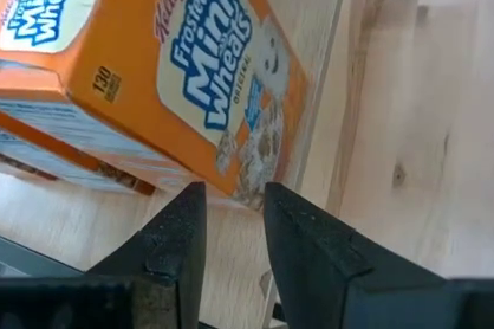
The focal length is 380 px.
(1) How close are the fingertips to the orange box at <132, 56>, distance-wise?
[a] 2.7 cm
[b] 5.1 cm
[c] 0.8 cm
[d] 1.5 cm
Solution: [b]
